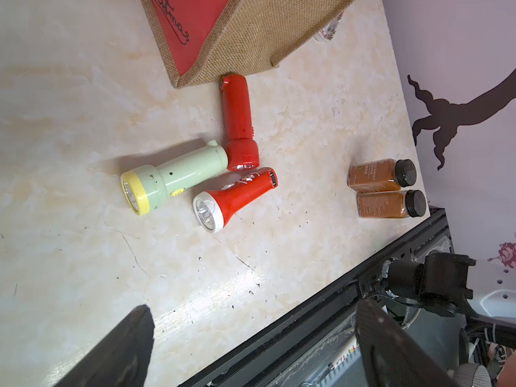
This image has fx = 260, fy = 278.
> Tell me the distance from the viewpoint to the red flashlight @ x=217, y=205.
Approximately 29.4 cm.
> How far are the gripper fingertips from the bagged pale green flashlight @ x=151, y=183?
Approximately 19.7 cm.
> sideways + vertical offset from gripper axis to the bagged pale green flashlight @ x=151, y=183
10.2 cm left, 3.5 cm down.
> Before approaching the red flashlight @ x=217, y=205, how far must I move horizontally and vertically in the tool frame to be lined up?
4.0 cm left, 7.2 cm down.
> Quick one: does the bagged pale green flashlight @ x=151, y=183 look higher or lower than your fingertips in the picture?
Higher.
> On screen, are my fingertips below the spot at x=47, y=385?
No.
